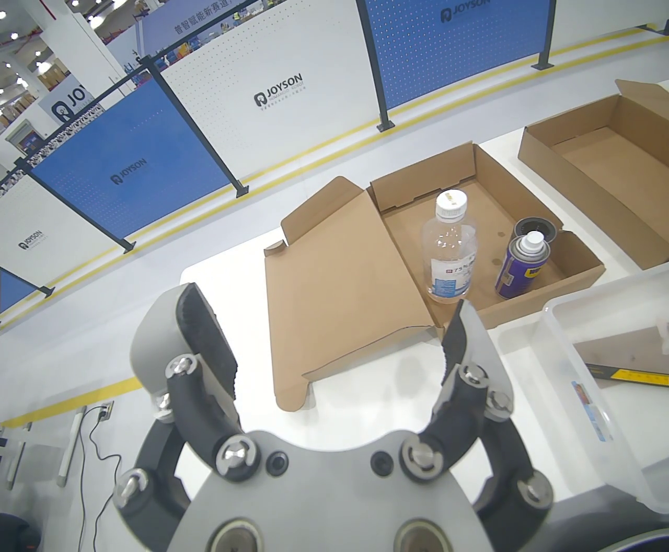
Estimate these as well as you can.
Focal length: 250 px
Q1. So how far away from us is the surface at (517,75) in this picture?
A1. 1961 mm.

Q2. Is the surface at (524,365) more than 150 mm from where the picture was taken?
A2. Yes.

Q3. How much distance separates the camera from the surface at (214,344)?
A3. 115 mm.

Q4. please estimate depth for the surface at (320,129)
A4. 2193 mm.

Q5. How far is the surface at (576,381) from where the picture was taken?
A5. 219 mm.

Q6. Distance of the surface at (296,352) from the lens?
A6. 415 mm.

Q7. Estimate the real-world distance between the surface at (517,75) and the surface at (320,129).
A7. 1742 mm.

Q8. What's the depth of the surface at (528,469) in this frame?
A8. 65 mm.

